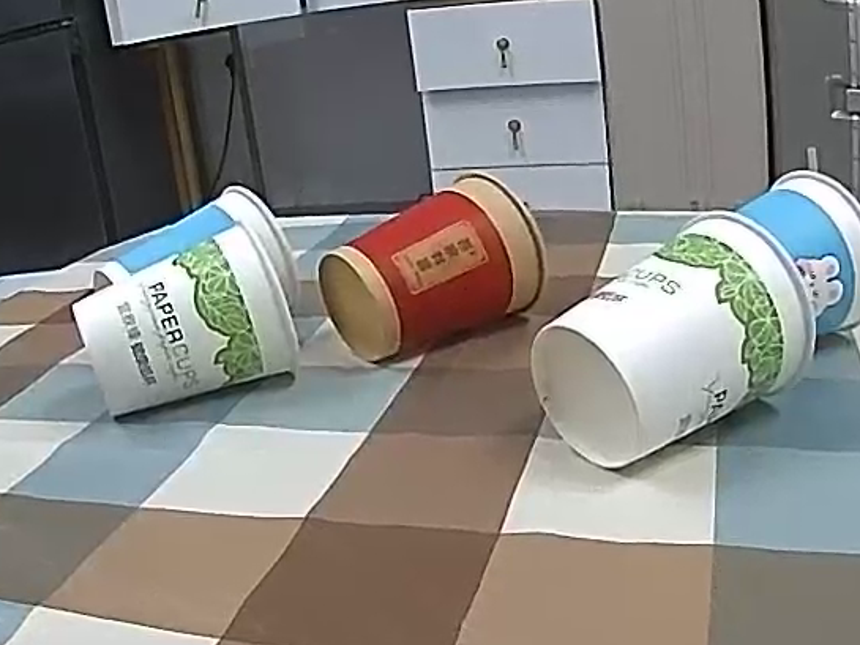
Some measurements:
The estimate for the length of the green-print white cup @ (202, 320) is 8.5 centimeters.
The red paper cup @ (456, 264) is roughly 6.0 centimeters across.
Measured along its longest side, the red paper cup @ (456, 264) is about 10.1 centimeters.
For the green-print white cup @ (202, 320), the width is 6.0 centimeters.
Looking at the red paper cup @ (456, 264) and the blue cup @ (807, 213), the one further back is the red paper cup.
